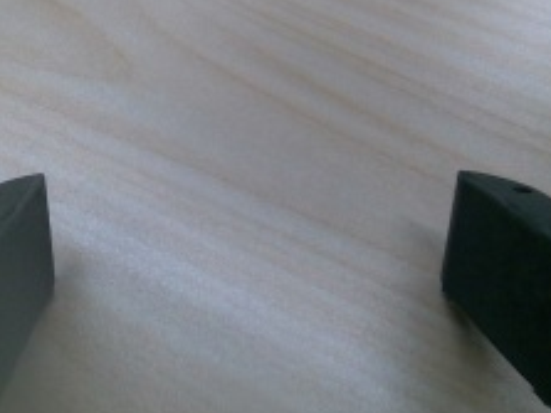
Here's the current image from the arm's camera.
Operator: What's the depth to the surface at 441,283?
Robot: 11.0 centimeters
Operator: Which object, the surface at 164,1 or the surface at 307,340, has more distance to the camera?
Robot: The surface at 164,1
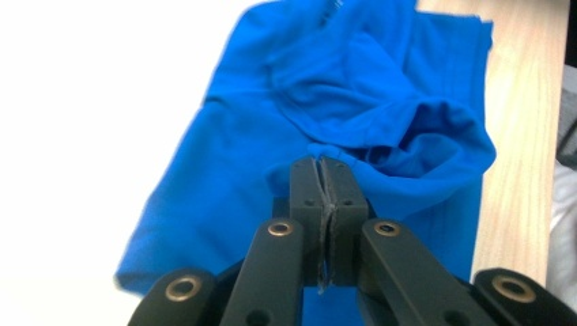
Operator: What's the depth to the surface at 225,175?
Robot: 16.4 centimeters
